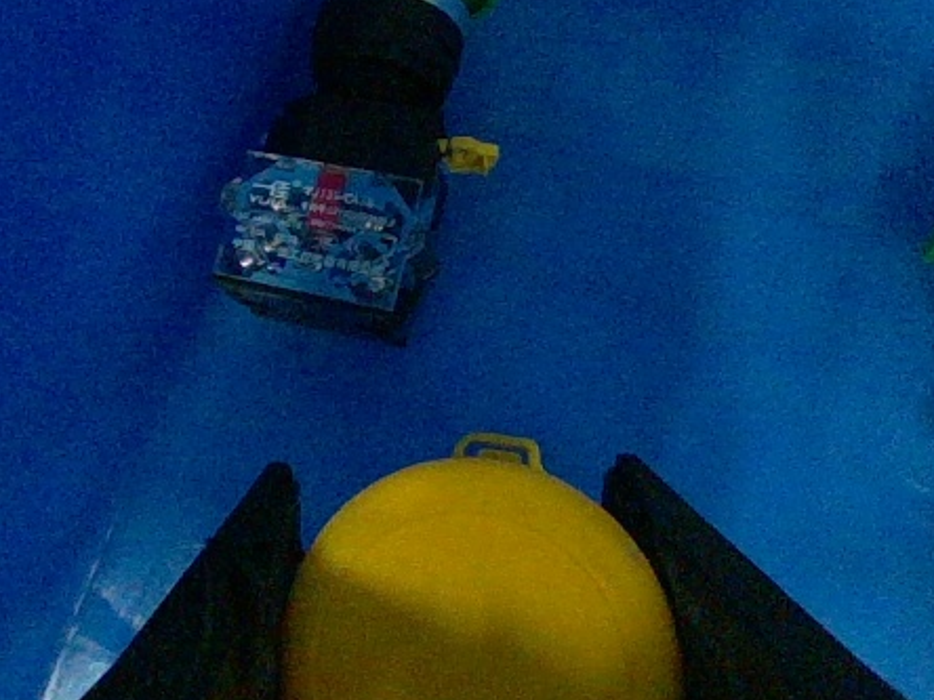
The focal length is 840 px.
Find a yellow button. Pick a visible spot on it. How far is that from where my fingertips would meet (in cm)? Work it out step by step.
Where the fingertips would meet: at (439, 473), depth ≈ 10.2 cm
Yellow button: at (484, 627), depth ≈ 7.5 cm
Forward = object depth - fingertip depth = 7.5 - 10.2 = -2.7 cm
Right of the fingertips ≈ 0.2 cm
Down from the fingertips ≈ 0.8 cm
Distance = √(forward² + right² + down²) = √((-2.7)² + 0.2² + 0.8²) = 2.8 cm
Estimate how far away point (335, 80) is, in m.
0.163
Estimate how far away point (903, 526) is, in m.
0.156
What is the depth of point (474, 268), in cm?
17.7
